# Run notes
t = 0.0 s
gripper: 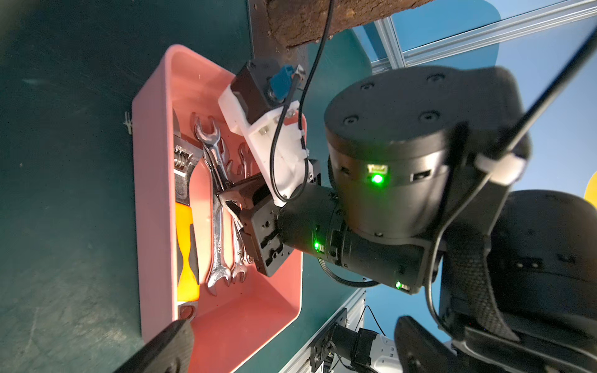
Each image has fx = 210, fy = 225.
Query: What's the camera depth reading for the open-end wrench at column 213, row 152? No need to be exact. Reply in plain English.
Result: The distance between the lens and the open-end wrench at column 213, row 152 is 228 mm.
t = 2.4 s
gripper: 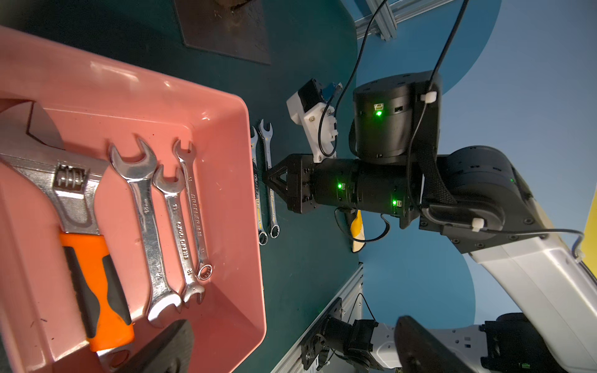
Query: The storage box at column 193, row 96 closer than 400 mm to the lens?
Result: Yes.
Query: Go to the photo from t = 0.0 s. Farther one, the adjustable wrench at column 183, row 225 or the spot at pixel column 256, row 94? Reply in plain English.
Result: From the camera's viewpoint, the farther of the adjustable wrench at column 183, row 225 and the spot at pixel column 256, row 94 is the adjustable wrench at column 183, row 225.
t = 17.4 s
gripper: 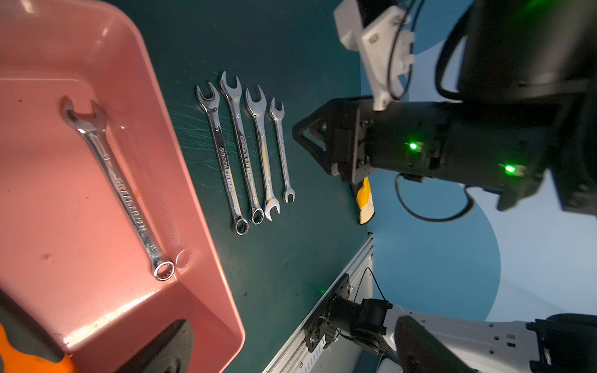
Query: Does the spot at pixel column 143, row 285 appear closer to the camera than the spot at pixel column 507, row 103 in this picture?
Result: No.
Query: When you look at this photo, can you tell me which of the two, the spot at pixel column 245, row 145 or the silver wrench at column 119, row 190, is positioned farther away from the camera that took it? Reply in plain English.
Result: Of the pair the spot at pixel column 245, row 145 and the silver wrench at column 119, row 190, the one farther out is the spot at pixel column 245, row 145.
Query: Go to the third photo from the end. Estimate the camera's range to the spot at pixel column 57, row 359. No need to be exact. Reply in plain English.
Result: The distance from the camera to the spot at pixel column 57, row 359 is 150 mm.
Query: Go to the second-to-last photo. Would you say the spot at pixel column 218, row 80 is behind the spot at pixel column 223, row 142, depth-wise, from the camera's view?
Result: Yes.
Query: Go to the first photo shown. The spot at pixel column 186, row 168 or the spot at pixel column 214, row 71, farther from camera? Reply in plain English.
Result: When the spot at pixel column 186, row 168 and the spot at pixel column 214, row 71 are compared by camera distance, the farther is the spot at pixel column 186, row 168.
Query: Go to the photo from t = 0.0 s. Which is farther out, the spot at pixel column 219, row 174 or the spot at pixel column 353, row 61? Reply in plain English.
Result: Comparing the spot at pixel column 219, row 174 with the spot at pixel column 353, row 61, the object at greater depth is the spot at pixel column 353, row 61.
